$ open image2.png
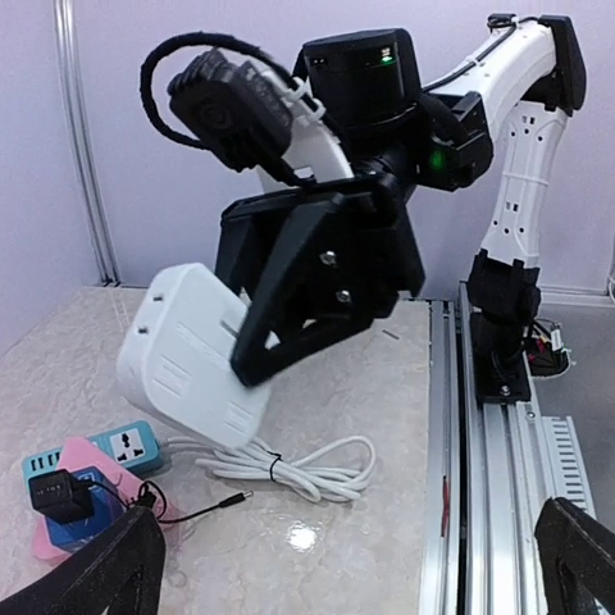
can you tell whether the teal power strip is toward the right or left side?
Left
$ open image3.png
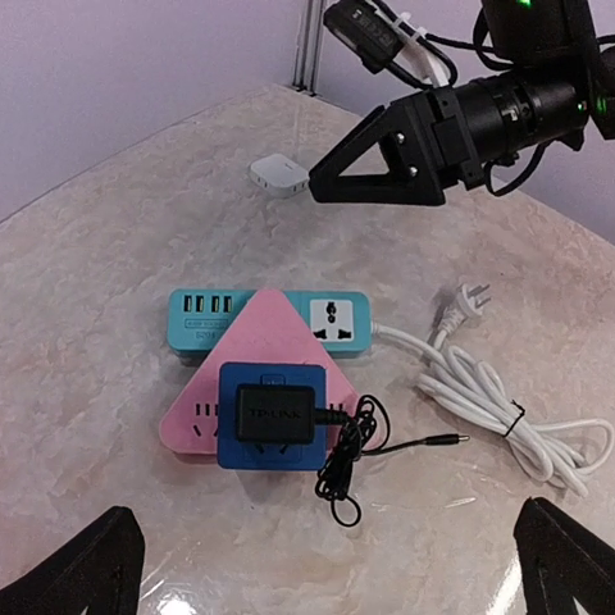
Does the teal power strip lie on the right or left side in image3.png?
Left
